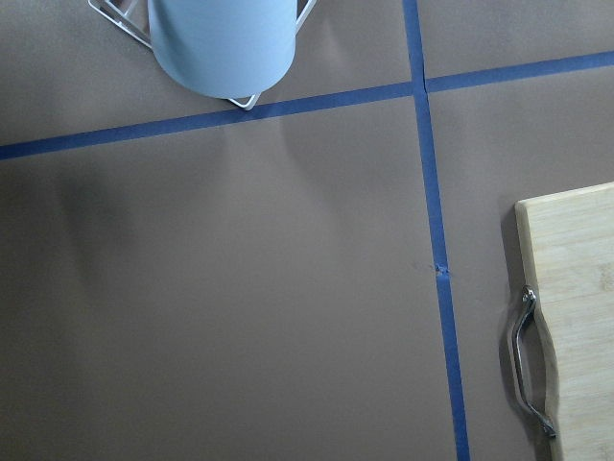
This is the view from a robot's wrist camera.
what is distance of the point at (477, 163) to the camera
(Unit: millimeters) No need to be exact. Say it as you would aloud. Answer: three hundred twenty-one millimetres
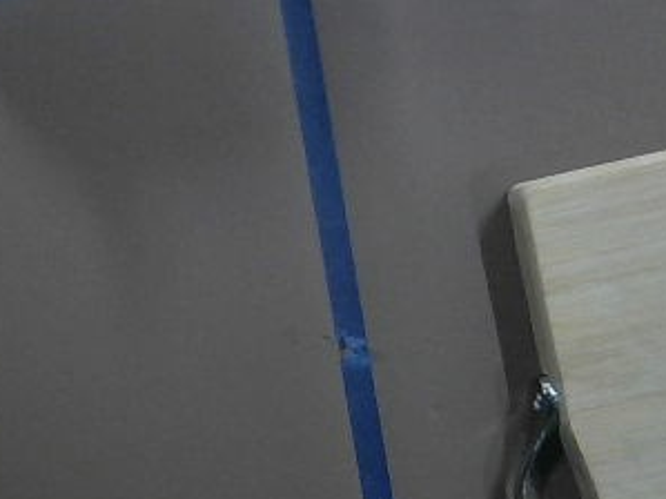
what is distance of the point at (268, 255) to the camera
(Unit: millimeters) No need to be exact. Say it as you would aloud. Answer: three hundred thirty-three millimetres
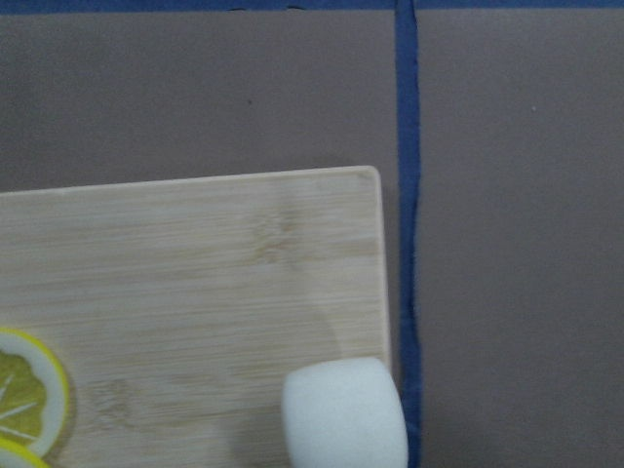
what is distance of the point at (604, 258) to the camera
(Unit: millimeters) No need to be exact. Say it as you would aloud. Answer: one hundred ninety-six millimetres
